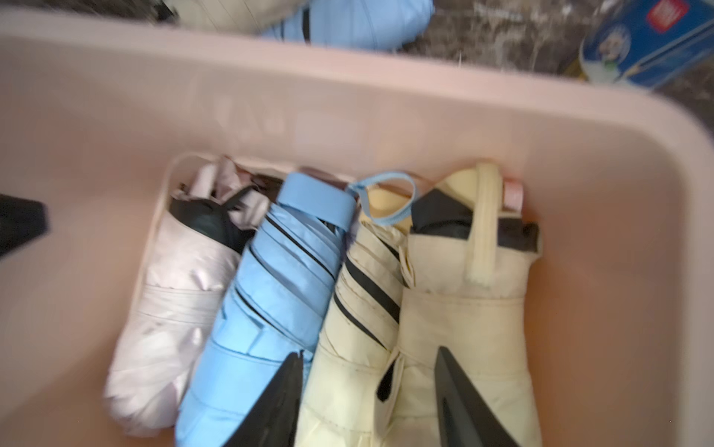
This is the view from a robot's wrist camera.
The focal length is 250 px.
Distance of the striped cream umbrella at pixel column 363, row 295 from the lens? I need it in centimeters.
14.7 cm
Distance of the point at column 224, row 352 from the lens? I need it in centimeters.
14.1 cm
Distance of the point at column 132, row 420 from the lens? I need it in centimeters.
14.8 cm
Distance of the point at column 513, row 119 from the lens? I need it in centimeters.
8.8 cm
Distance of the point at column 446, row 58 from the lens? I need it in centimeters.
24.0 cm
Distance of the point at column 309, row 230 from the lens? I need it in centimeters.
16.4 cm
